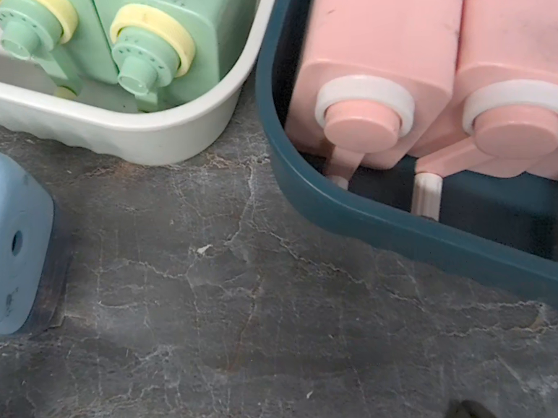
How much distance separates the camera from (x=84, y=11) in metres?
0.184

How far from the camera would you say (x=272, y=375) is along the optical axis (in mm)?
216

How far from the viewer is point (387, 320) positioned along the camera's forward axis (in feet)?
0.751

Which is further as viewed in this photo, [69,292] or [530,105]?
[69,292]

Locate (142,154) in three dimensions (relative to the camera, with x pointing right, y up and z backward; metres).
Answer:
(-0.064, 0.024, -0.213)

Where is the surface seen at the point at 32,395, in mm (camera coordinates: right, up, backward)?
(-107, -75, -200)

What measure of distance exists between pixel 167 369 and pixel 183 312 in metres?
0.023

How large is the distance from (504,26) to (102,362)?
0.658ft

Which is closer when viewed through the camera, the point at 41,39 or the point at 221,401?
the point at 41,39

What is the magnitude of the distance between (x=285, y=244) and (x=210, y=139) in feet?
0.193

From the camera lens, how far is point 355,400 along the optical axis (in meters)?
0.217

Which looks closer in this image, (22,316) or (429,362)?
(22,316)

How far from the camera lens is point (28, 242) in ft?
0.554

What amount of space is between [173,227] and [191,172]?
2.8 centimetres

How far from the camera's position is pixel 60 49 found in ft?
0.650

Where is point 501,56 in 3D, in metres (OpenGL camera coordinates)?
(0.075, 0.050, -0.180)

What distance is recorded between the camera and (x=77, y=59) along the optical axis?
21.0 cm

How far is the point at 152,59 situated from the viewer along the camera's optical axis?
178mm

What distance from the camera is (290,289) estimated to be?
0.747 ft

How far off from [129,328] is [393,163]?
0.139m

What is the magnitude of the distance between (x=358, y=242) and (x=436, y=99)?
0.256 ft
